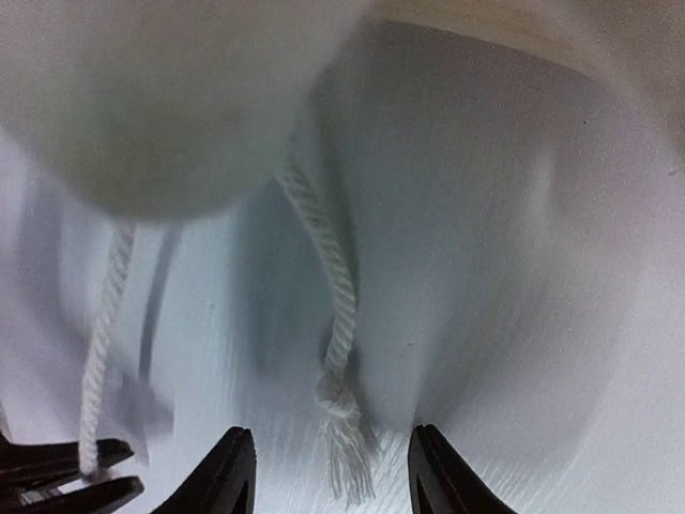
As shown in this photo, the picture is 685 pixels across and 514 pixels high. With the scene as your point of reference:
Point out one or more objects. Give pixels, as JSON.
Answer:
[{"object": "knotted cord", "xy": [336, 321]}]

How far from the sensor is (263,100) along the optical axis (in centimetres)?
9.2

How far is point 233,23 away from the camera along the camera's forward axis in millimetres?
90

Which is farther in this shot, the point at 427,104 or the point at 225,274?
the point at 225,274

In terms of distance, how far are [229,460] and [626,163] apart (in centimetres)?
12.2

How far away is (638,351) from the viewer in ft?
0.255

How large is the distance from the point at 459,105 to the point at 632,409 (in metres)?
0.103

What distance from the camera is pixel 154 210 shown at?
4.14 inches

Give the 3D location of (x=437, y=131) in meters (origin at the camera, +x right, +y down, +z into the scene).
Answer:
(0.025, -0.031, 0.083)

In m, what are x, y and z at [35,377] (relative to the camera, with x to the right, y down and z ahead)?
(-0.159, 0.064, 0.144)

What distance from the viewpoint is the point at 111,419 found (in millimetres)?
129

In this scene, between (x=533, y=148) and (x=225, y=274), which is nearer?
(x=533, y=148)

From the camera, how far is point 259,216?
0.097 m

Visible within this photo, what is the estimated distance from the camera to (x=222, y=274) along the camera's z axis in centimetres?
10.3

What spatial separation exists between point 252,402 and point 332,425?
26 millimetres

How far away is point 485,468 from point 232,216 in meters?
0.107

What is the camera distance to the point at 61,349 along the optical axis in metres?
0.131
